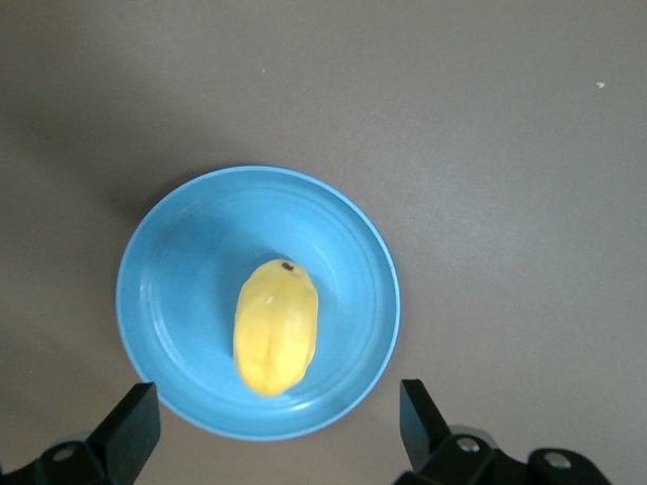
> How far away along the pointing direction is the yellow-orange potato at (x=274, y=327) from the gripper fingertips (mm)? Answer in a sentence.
Looking down the gripper's axis, the fingertips are behind the yellow-orange potato at (x=274, y=327) by 82 millimeters.
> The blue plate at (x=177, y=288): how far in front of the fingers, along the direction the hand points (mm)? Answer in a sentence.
Counting only the direction the gripper points, the blue plate at (x=177, y=288) is ahead of the jaw tips by 137 millimeters.
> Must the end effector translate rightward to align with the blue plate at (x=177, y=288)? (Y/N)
N
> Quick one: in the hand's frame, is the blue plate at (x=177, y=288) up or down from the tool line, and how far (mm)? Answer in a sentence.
In the tool frame, the vertical correction needed to align with the blue plate at (x=177, y=288) is 22 millimeters up.
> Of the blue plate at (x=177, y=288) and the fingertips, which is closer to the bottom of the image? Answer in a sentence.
The fingertips are nearer the bottom of the image than the blue plate at (x=177, y=288).
